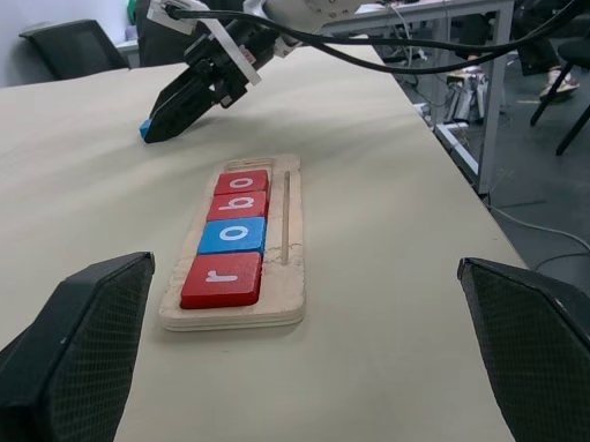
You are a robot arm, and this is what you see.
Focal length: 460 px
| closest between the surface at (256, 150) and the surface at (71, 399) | The surface at (71, 399). |
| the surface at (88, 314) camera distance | 0.066m. |
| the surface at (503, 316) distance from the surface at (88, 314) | 0.073m. |
